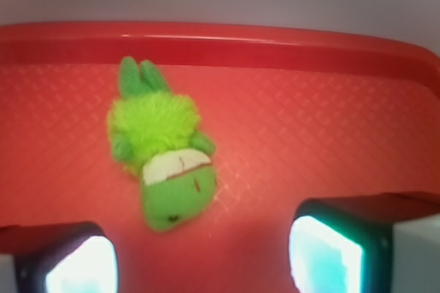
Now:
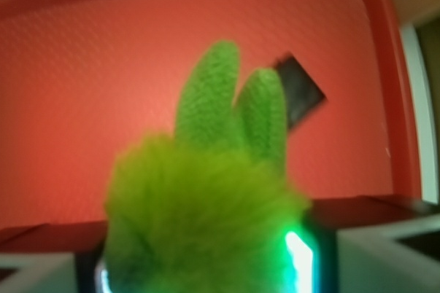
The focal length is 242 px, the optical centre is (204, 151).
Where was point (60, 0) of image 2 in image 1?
[56, 60]
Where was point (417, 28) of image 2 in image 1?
out of view
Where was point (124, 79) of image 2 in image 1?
[122, 193]
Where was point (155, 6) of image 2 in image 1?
[189, 93]
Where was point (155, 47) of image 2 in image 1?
hidden
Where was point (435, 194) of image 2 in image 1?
out of view
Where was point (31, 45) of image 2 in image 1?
[1, 115]
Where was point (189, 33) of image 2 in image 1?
[232, 137]
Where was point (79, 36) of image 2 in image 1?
[70, 116]
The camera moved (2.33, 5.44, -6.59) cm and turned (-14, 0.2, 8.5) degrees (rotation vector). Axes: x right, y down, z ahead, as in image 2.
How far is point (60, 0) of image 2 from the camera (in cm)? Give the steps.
In image 1: (56, 60)
Lens distortion: too large to triangulate
Depth ≈ 18.5 cm
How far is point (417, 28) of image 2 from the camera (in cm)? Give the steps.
In image 1: out of view, so can't triangulate
Depth ≈ 20.5 cm
